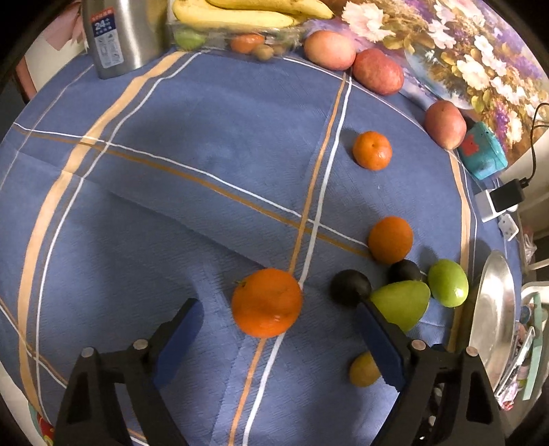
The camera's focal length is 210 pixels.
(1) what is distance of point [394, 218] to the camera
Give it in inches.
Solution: About 5.4 inches
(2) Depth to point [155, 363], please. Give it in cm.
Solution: About 5.8 centimetres
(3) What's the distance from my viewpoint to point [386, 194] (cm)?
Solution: About 17.3 centimetres
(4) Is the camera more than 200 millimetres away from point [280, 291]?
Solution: No
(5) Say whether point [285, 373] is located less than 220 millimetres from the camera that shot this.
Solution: Yes
